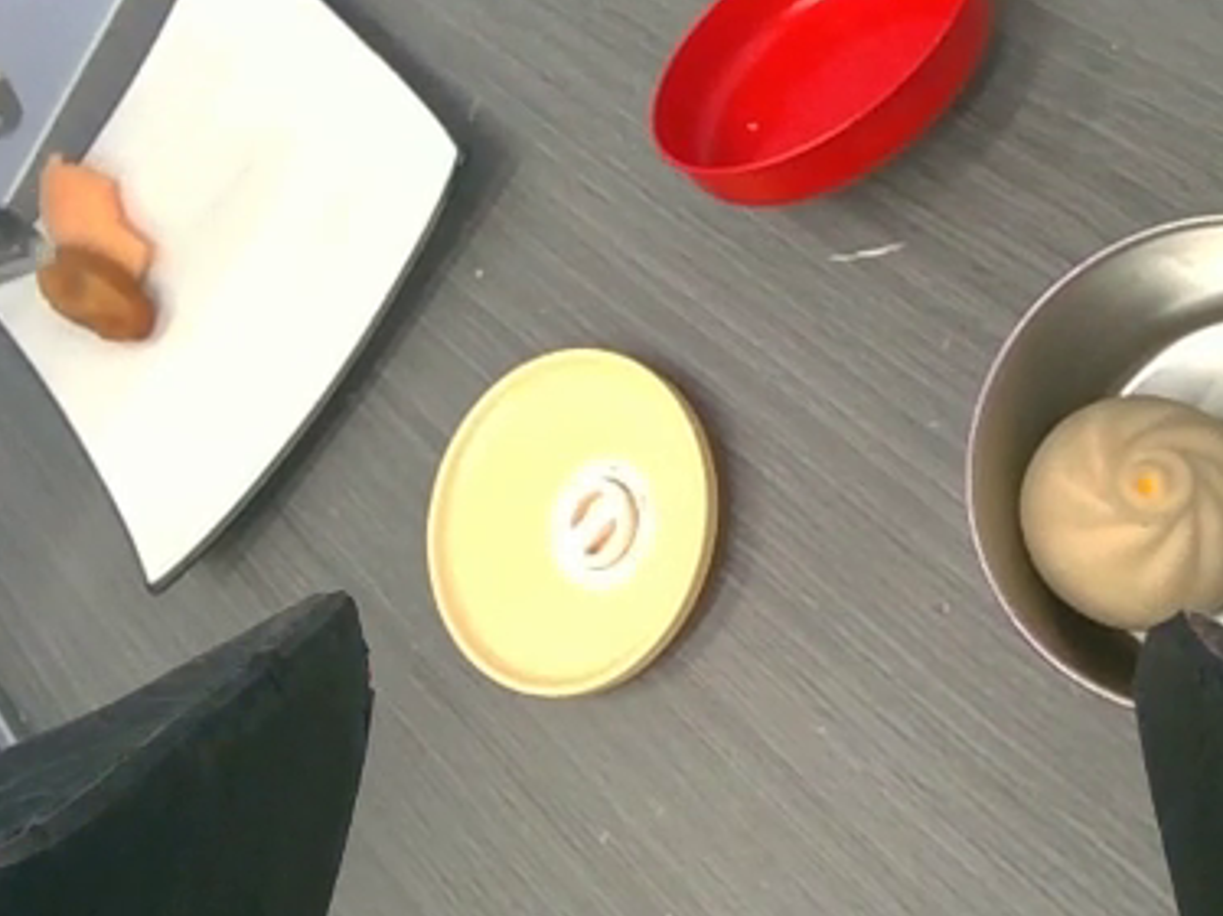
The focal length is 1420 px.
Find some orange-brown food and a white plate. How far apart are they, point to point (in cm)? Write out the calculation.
Orange-brown food: pixel (86, 223), depth ≈ 61.3 cm
White plate: pixel (278, 151), depth ≈ 57.6 cm
Difference in the image plane ≈ 10.0 cm
Depth difference = 61.3 - 57.6 = 3.7 cm
Distance = sqrt(difference in the image plane^2 + depth difference^2) = sqrt(10.0^2 + 3.7^2) = 10.7 cm
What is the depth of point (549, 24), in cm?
52.9
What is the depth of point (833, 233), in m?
0.450
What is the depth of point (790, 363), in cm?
44.9
